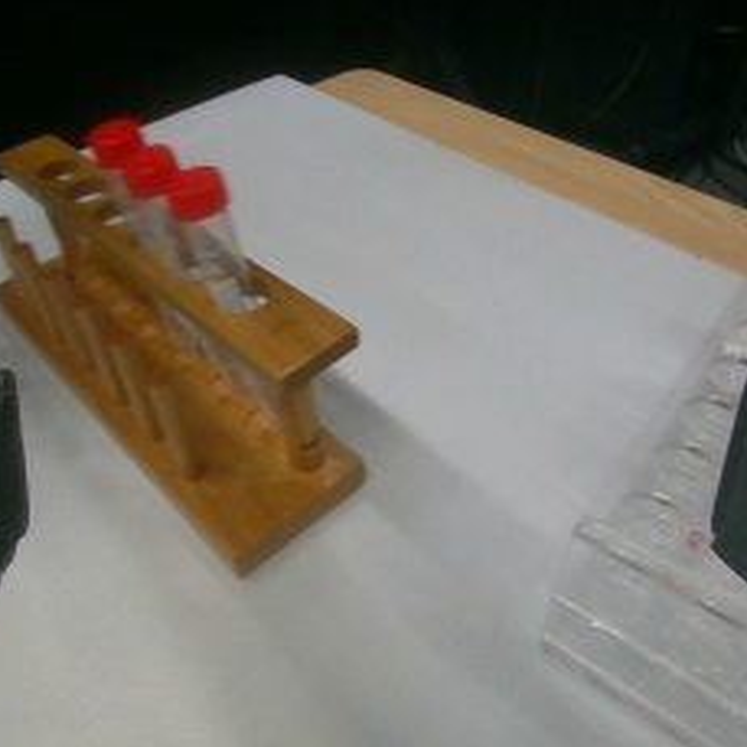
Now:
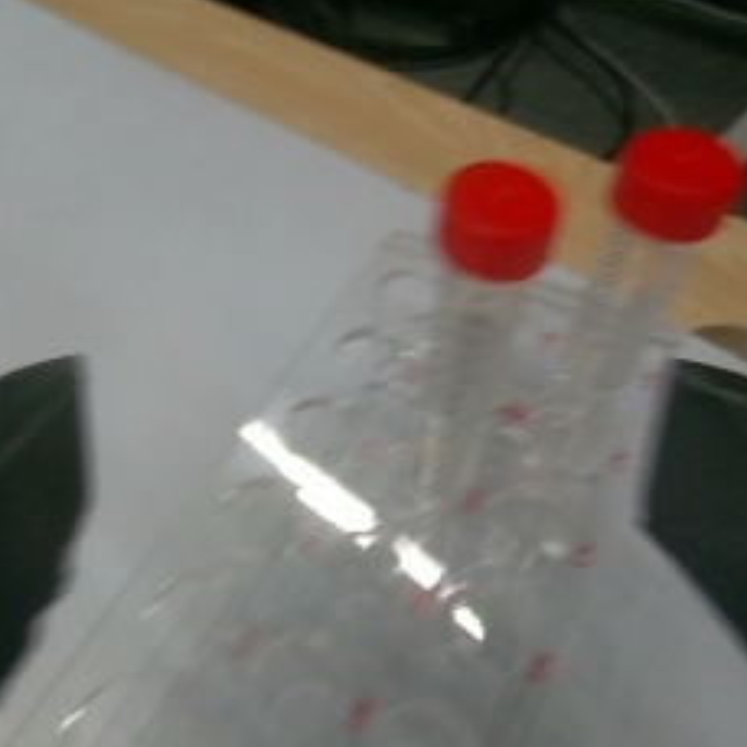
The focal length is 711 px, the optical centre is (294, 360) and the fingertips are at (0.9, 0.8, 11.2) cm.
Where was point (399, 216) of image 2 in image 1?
[699, 276]
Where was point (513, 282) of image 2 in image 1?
out of view
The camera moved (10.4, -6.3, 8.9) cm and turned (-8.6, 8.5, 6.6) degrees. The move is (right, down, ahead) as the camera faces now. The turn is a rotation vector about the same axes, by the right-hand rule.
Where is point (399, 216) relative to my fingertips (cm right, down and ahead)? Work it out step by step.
Match in image 1: (699, 276)
Lens distortion: small
Without the rotation = (699, 276) rotated by (8.6, -8.5, -6.6) degrees = (562, 136)
Parallax in x = 562 - 399 = 163 px
Pixels from centre = 562 - 294 = 268 px
Depth = (focal length · move right - pixels from centre · move ahead) / parallax = (711 · 10.4 - 268 · 8.9) / 163 = (7394.4 - 2385.2) / 163 = 5009.2 / 163 = 30.7 cm
Right of the camera = (x - centre x) · depth / focal length = (399 - 294) · 30.7 / 711 = 4.5 cm
Down from the camera = (y - centre y) · depth / focal length = (216 - 360) · 30.7 / 711 = -6.2 cm
From the fingertips = (right, down, depth) - fingertips = (4.5, -6.2, 30.7) - (0.9, 0.8, 11.2) = (3.6, -7.0, 19.5) cm
Would the fingertips close on that exact spot? no
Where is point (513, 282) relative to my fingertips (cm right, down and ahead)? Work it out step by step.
Match in image 1: out of view, so can't triangulate
Estimated depth ≈ 12.1 cm
Right of the camera = (x - centre x) · depth / focal length = (513 - 294) · 12.1 / 711 = 3.7 cm
Down from the camera = (y - centre y) · depth / focal length = (282 - 360) · 12.1 / 711 = -1.3 cm
From the fingertips = (right, down, depth) - fingertips = (3.7, -1.3, 12.1) - (0.9, 0.8, 11.2) = (2.8, -2.1, 0.9) cm
Would the fingertips close on that exact spot? no
